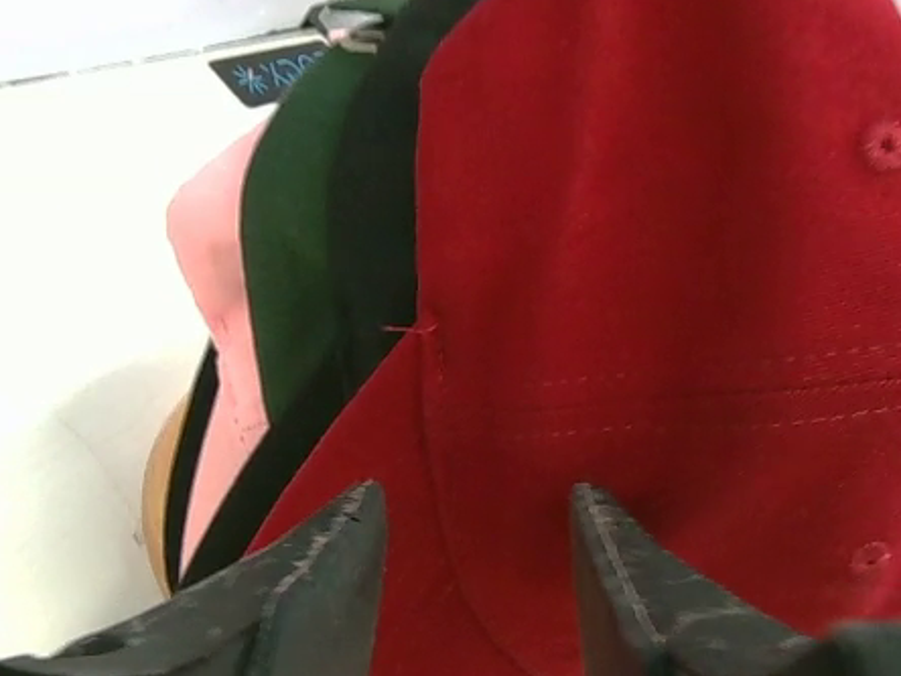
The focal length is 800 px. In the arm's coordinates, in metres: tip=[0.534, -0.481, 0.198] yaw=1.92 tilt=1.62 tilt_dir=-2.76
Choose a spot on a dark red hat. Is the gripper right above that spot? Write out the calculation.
Dark red hat: at (751, 287)
Spot straight below the gripper: (475, 501)
Offset right in the picture ≈ 0.012 m
Offset up in the picture ≈ 0.017 m
Picture right, in the arm's axes = (cos(yaw), sin(yaw)) = (cos(1.92), sin(1.92)) = (-0.342, 0.940)
Picture up, in the arm's axes = (-sin(yaw), cos(yaw)) = (-0.940, -0.342)
Move = offset right × picture right + offset up × picture up = 0.012 × (-0.342, 0.940) + 0.017 × (-0.940, -0.342) = (-0.020, 0.005) m
New position = tip + move = (0.534, -0.481) + (-0.020, 0.005) = (0.514, -0.476) m
Length of the move = √((-0.020)² + 0.005²) = 0.021 m
Lined up (within 0.02 m)? 0.021 ≥ 0.02, so no
